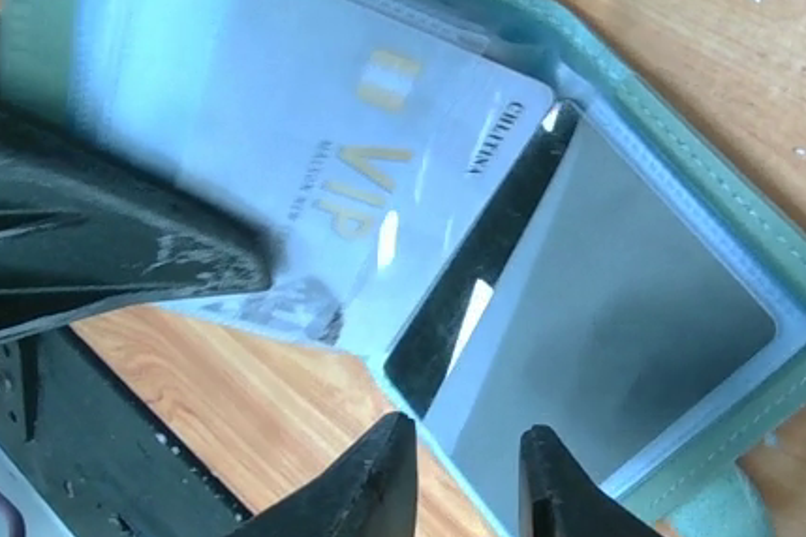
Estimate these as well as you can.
The dark grey card @ (613, 342), as compared with the pale VIP credit card @ (331, 199), is found further to the right in the image.
Sliding the dark grey card @ (613, 342) over to the pale VIP credit card @ (331, 199) would move it in the image in this vertical direction: up.
